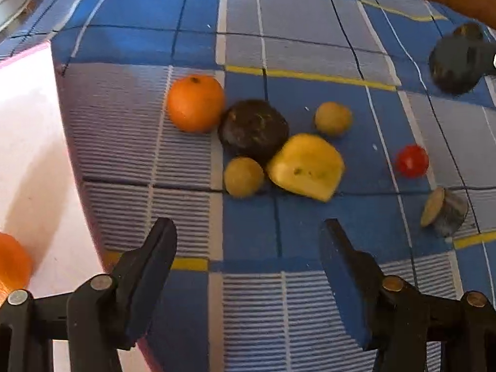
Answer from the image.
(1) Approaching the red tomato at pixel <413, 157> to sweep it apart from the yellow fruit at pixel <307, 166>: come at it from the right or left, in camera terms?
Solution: Left.
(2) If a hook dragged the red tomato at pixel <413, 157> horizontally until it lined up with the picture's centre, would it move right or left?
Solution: Left.
